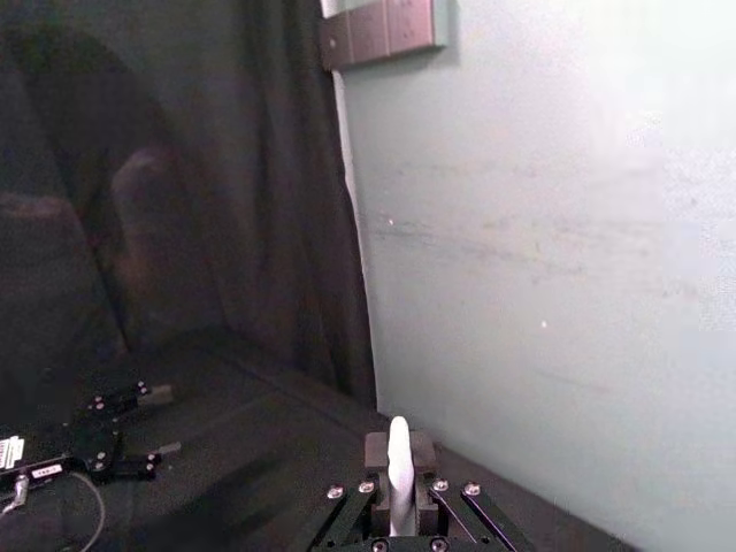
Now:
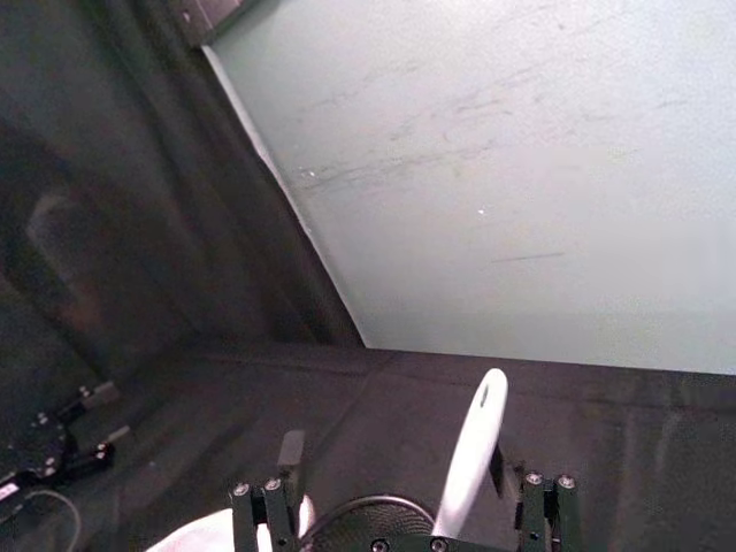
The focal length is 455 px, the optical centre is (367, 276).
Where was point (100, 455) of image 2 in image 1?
[149, 467]
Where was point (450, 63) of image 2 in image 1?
[571, 186]
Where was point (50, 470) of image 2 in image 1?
[99, 465]
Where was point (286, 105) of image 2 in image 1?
[393, 153]
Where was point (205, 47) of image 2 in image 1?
[335, 73]
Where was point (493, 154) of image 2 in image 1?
[579, 281]
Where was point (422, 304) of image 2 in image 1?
[448, 379]
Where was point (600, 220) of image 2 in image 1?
[659, 381]
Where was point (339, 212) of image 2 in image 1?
[402, 265]
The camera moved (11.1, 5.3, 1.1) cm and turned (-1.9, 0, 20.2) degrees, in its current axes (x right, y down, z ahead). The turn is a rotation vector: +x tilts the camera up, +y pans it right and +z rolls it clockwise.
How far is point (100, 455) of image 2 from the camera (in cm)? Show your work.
In image 1: (149, 467)
Lens distortion: small
With the camera's turn undone = (149, 467) rotated by (1.9, 0, -20.2) degrees = (228, 512)
Shift in x = 228 - 100 = 128 px
Pixels from centre = 228 - 367 = -139 px
Depth = (focal length × move right - pixels from centre × move ahead) / shift = (455 × 11.1 - (-139) × 1.1) / 128 = (5050.5 - (-152.9)) / 128 = 5203.4 / 128 = 40.7 cm
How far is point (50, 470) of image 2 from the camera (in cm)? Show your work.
In image 1: (99, 465)
Lens distortion: small
With the camera's turn undone = (99, 465) rotated by (1.9, 0, -20.2) degrees = (181, 527)
Shift in x = 181 - 50 = 131 px
Pixels from centre = 181 - 367 = -186 px
Depth = (focal length × move right - pixels from centre × move ahead) / shift = (455 × 11.1 - (-186) × 1.1) / 131 = (5050.5 - (-204.6)) / 131 = 5255.1 / 131 = 40.1 cm
